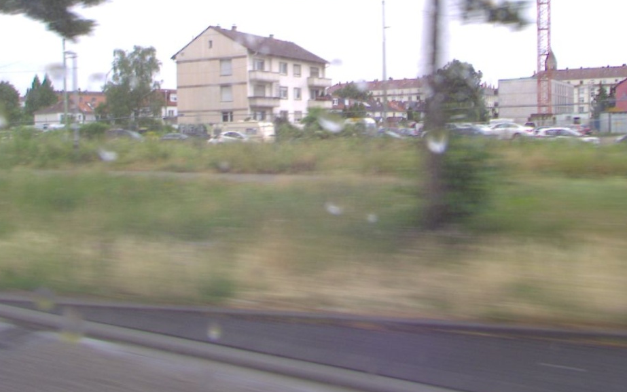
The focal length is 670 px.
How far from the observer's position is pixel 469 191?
27.3 feet

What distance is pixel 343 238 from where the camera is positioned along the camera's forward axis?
8834mm

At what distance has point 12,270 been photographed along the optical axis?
288 inches

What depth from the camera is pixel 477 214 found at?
846cm

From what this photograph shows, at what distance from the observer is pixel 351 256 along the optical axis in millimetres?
7613

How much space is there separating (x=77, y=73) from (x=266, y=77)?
47728mm

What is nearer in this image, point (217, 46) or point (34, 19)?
point (34, 19)

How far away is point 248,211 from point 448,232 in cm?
383

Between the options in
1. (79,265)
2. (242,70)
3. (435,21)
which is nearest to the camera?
(79,265)

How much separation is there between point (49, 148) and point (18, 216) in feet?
59.6

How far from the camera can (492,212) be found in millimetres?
8672

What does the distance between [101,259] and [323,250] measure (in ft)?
7.97

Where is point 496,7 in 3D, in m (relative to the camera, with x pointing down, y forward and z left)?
(-2.78, 10.09, -2.81)

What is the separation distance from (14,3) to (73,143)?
12386 mm

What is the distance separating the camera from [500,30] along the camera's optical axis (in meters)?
10.2

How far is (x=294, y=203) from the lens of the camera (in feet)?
38.5

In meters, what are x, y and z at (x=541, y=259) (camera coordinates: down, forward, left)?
(0.61, 6.76, -2.27)

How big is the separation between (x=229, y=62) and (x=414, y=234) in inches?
2630

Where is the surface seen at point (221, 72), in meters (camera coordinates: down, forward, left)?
(-13.26, 73.49, 10.24)

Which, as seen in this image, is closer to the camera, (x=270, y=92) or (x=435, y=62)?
(x=435, y=62)

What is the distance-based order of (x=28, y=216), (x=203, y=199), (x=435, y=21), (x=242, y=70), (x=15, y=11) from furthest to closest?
(x=242, y=70) > (x=15, y=11) > (x=203, y=199) > (x=28, y=216) > (x=435, y=21)

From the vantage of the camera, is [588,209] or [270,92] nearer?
[588,209]

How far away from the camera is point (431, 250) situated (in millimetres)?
7488
